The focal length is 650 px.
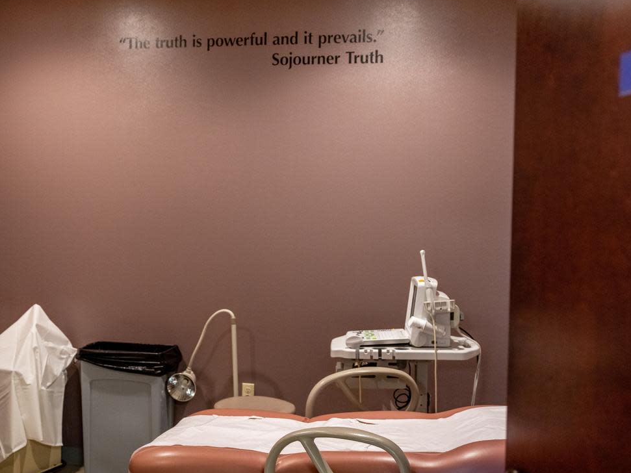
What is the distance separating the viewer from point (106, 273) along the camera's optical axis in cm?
354

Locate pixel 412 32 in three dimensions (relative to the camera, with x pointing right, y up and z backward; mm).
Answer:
(490, 1036, -3313)

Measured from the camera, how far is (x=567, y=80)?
677mm

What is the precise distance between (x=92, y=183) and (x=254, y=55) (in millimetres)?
1125

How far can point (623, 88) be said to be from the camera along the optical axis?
583mm

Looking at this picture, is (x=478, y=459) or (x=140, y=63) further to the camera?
(x=140, y=63)

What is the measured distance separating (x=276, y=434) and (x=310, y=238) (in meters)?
1.47

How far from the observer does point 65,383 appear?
10.9 ft

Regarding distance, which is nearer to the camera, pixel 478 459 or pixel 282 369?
pixel 478 459

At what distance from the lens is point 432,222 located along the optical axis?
10.9 ft

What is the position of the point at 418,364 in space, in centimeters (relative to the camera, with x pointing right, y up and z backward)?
(47, -58, -295)

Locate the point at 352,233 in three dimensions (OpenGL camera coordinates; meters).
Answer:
(0.19, 0.02, -3.38)

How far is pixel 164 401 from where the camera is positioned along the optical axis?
327cm

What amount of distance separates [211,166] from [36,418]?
1524 millimetres

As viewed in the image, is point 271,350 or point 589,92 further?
point 271,350

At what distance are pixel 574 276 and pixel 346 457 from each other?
50.4 inches

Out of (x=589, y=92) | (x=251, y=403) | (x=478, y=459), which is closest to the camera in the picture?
(x=589, y=92)

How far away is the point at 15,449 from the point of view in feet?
9.74

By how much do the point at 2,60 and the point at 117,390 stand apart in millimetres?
1944

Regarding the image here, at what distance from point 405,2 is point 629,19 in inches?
115

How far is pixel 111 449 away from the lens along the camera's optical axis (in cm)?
328

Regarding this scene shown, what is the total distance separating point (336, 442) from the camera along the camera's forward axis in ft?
6.61

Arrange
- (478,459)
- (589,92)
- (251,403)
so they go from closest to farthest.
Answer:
(589,92), (478,459), (251,403)
